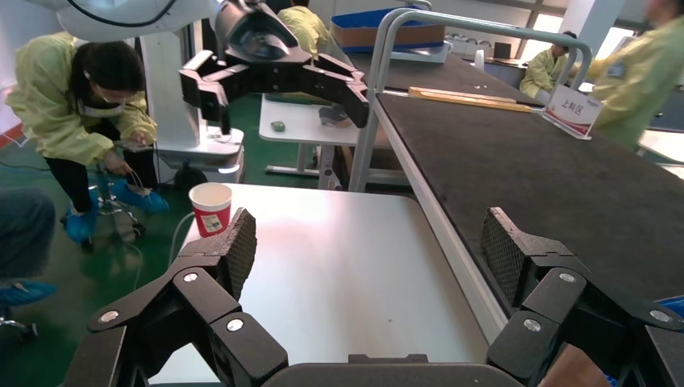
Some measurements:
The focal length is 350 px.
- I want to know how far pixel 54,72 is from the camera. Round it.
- ~52 inches
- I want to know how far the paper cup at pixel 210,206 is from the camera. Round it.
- ~29 inches
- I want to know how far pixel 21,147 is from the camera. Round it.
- ~101 inches
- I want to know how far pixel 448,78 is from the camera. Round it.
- ~60 inches
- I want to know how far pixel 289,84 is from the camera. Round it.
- ~13 inches
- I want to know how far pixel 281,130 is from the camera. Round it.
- ~60 inches
